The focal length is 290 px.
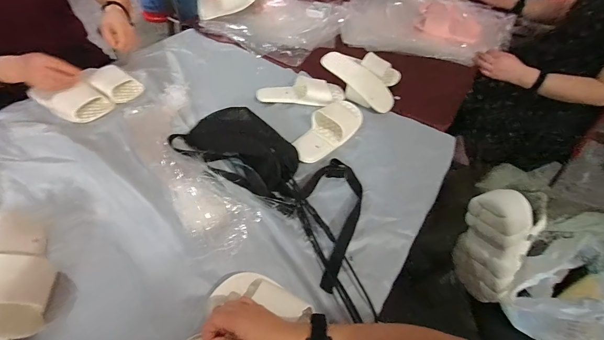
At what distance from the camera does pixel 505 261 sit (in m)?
0.603

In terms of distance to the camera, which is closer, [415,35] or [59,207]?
[59,207]

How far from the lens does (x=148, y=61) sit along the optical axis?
896 mm

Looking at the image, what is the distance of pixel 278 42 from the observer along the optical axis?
0.932 meters

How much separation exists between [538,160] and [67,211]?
140.7 centimetres

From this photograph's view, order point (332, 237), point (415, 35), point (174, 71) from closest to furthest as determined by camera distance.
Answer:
1. point (332, 237)
2. point (174, 71)
3. point (415, 35)

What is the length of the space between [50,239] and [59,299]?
0.385 feet

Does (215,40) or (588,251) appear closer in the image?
(588,251)

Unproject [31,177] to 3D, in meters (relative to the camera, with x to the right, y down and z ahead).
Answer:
(-0.562, 0.015, 0.607)

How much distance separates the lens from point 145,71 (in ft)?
2.789

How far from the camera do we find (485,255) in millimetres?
639

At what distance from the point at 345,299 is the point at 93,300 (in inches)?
15.79

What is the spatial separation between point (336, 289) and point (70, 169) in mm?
600

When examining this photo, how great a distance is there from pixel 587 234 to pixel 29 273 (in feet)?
3.457

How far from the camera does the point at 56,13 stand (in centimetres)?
88.6

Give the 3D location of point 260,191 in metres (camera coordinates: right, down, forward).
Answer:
(-0.082, 0.042, 0.585)

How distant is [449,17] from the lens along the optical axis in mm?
1005

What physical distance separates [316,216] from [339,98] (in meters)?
0.393

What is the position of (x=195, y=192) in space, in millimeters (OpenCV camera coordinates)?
(-195, 42, 535)

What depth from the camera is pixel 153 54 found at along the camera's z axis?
3.052 ft

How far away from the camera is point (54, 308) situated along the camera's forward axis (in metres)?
0.448

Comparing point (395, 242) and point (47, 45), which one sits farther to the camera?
point (47, 45)

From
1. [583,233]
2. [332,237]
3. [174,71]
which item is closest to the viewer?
[332,237]
